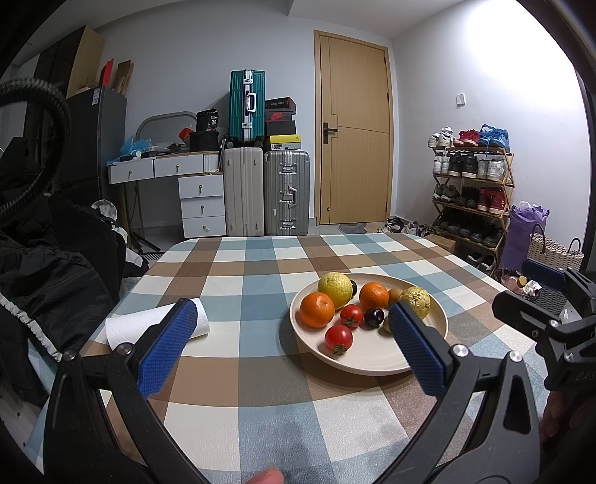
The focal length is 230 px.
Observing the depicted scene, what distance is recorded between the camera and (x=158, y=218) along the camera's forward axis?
2315 millimetres

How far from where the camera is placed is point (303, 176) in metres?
1.986

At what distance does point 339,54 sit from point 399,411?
3370 millimetres

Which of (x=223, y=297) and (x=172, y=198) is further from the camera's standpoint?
(x=172, y=198)

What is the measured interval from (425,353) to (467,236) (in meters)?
2.073

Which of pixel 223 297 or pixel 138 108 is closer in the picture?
pixel 223 297

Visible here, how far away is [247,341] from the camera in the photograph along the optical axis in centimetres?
29.0

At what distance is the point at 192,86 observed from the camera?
2.065 meters

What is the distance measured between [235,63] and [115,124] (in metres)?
1.545

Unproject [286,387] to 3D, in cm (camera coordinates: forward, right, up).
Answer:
(21.7, -0.6, -17.2)

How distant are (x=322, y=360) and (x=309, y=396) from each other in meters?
0.059

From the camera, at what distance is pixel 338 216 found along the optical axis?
292.9cm

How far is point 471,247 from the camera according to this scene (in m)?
1.512

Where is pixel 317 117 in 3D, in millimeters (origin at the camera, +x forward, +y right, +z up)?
(2503, 305, 1414)

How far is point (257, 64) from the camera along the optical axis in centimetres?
213.5

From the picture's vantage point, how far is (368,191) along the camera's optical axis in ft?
9.444

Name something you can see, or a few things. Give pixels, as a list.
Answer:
- plate [376,367]

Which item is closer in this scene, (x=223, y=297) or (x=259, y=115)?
(x=223, y=297)
